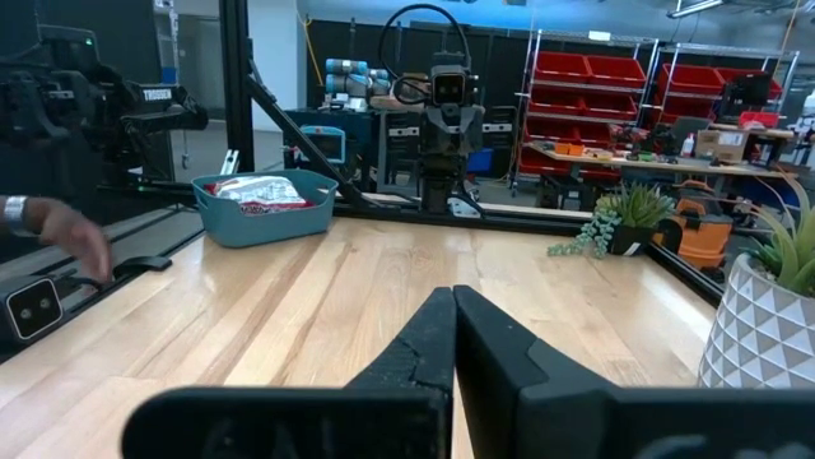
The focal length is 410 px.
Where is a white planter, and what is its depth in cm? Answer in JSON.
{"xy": [759, 348], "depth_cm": 30.0}
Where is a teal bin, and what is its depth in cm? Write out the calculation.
Pixel: (236, 230)
Edges: (200, 213), (333, 203)
Size in pixels = sqrt((333 - 200)**2 + (213 - 203)**2) = 133 px
Actual size ~ 19.2 cm
Distance = focal length * actual size / size in pixels = 410 * 19.2 / 133 = 59.2 cm
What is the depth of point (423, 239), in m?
0.683
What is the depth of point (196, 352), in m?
0.367
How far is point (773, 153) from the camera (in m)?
3.183
